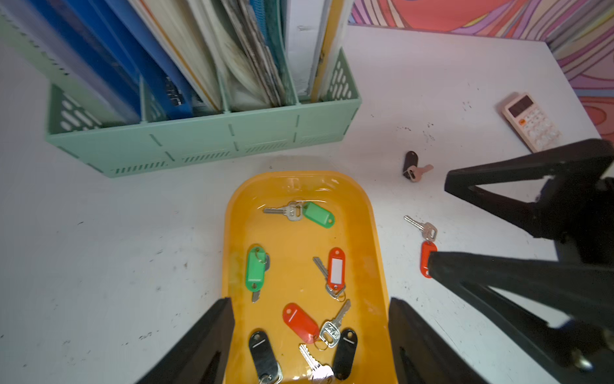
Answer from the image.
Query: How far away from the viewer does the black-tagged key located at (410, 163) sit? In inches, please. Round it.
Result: 14 inches
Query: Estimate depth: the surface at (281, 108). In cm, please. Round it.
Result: 25 centimeters
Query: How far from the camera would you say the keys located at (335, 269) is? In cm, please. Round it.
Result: 29 centimeters
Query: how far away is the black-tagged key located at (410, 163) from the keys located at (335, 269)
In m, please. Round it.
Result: 0.21 meters
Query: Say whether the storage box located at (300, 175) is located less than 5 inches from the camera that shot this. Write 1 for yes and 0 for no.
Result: 0
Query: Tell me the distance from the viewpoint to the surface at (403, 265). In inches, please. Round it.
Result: 12 inches
